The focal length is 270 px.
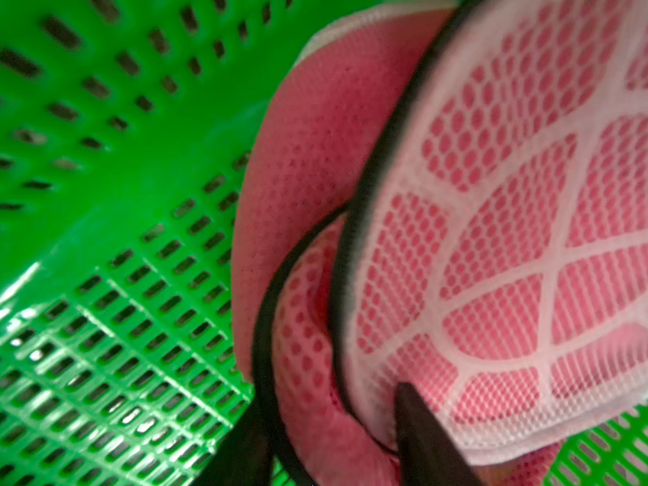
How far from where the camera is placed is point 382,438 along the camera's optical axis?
0.077 meters

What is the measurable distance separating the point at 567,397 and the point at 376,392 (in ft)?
0.339

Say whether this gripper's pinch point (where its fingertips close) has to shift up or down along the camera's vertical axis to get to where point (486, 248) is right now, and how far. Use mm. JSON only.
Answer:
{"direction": "up", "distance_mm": 49}

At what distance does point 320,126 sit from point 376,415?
7.9cm

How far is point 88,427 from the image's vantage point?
121mm

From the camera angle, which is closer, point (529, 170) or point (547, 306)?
point (529, 170)

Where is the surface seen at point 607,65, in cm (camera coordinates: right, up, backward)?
(6.6, 3.9, -5.9)

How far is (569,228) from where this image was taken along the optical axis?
0.263ft

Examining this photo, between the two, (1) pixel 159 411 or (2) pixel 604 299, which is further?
(1) pixel 159 411

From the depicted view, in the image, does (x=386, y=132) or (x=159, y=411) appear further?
(x=159, y=411)

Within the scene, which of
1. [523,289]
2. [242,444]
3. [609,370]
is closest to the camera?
[242,444]

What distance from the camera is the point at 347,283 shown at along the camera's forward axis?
68 mm

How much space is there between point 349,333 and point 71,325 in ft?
0.361

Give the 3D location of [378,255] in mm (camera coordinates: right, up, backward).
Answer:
(14, -3, -68)

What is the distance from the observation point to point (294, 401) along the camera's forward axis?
0.066m

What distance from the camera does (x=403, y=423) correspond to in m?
0.070

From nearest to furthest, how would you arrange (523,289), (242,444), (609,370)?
(242,444)
(523,289)
(609,370)

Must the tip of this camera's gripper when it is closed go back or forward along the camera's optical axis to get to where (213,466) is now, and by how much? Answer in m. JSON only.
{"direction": "back", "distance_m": 0.039}

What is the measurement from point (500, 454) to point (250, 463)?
0.110 m

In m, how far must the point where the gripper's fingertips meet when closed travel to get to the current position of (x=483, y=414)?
0.058

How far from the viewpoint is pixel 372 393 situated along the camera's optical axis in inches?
2.88

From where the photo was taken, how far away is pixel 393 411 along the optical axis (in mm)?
78

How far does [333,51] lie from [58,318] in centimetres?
13.1

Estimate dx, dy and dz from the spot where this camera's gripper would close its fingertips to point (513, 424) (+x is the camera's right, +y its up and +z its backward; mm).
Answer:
(74, -20, -14)

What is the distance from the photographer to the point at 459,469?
0.055 m

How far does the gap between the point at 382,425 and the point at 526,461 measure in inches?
4.08

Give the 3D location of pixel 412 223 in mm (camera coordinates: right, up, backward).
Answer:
(23, 5, -69)
